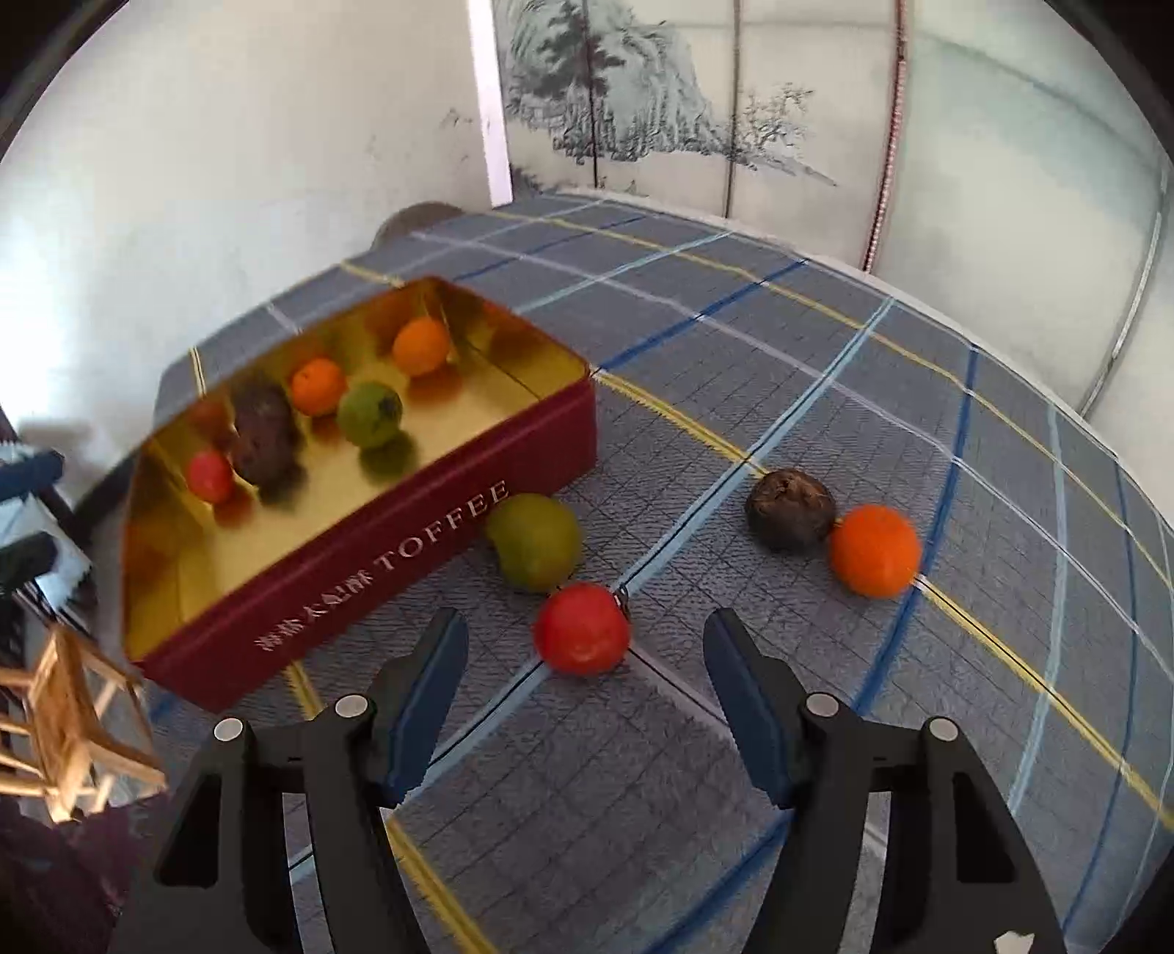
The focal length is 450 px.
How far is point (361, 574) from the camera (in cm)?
15.2
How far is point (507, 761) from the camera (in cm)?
13.1
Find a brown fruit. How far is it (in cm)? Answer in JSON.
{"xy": [790, 509], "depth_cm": 16.7}
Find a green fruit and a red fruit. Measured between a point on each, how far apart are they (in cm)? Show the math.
Green fruit: at (535, 541), depth ≈ 15.5 cm
Red fruit: at (582, 629), depth ≈ 13.6 cm
Offset in the image plane ≈ 3.0 cm
Depth offset = 15.5 - 13.6 = 1.9 cm
Distance = √(offset in the image plane² + depth offset²) = √(3.0² + 1.9²) = 3.6 cm
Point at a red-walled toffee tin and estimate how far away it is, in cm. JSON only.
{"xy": [412, 544], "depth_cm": 16.2}
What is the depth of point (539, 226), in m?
0.475
